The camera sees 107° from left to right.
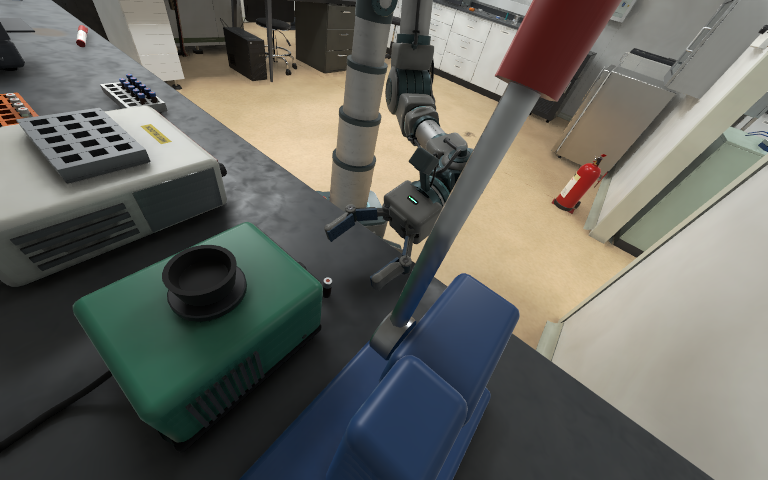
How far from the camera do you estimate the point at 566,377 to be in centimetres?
37.0

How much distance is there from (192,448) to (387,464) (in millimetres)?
241

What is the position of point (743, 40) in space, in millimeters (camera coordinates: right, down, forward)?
(2112, -1172, 1685)

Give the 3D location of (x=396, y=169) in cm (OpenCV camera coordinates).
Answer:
(10.0, -56.5, 229.9)

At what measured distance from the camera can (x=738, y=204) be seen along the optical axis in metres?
0.831

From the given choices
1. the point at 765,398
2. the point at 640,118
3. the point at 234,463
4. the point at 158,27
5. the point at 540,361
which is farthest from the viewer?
the point at 640,118

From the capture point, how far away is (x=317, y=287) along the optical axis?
281mm

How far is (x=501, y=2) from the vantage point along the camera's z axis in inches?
158.14

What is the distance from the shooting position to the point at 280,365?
0.987ft

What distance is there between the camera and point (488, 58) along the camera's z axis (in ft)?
12.793

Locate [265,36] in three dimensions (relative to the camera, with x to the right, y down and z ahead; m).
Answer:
(-1.710, -2.937, 4.138)

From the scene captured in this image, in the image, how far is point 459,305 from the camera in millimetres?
192

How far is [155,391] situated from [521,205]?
2.472 meters

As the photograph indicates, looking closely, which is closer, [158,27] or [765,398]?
[765,398]

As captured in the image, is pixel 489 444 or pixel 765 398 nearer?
pixel 489 444

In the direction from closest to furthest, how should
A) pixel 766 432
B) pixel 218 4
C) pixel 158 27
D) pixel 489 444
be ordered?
1. pixel 489 444
2. pixel 766 432
3. pixel 158 27
4. pixel 218 4

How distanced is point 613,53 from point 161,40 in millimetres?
4884

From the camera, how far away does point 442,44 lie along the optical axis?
4174 mm

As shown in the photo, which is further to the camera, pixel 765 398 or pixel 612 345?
pixel 612 345

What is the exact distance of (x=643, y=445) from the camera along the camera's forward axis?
1.080 ft

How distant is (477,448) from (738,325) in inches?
27.08

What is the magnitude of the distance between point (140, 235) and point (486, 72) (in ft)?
15.238

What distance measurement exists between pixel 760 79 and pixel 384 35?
6.303ft
